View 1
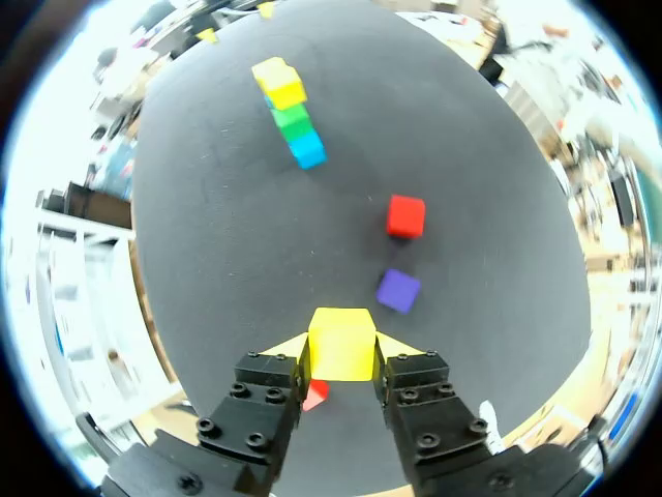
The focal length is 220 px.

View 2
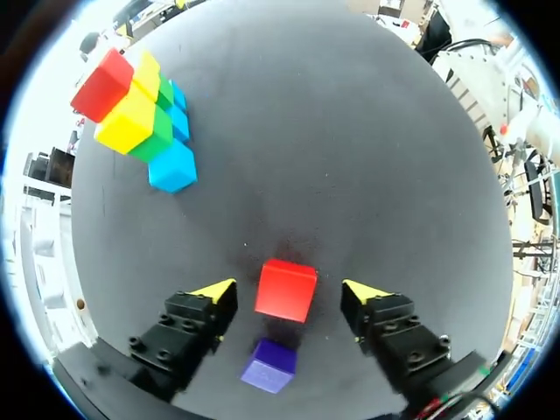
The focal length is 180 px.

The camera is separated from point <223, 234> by 13.3 cm.
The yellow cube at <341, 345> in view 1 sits 9.2 cm from the camera.
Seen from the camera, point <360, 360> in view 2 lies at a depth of 11.3 cm.
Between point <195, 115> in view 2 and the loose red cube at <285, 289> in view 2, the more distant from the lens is point <195, 115> in view 2.
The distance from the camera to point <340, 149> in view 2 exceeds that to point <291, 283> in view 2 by 3.6 cm.
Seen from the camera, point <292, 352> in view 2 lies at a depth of 11.5 cm.
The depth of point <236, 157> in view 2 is 13.9 cm.
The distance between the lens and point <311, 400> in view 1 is 18.5 cm.
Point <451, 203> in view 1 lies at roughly 21.8 cm from the camera.
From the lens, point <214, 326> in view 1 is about 22.8 cm away.
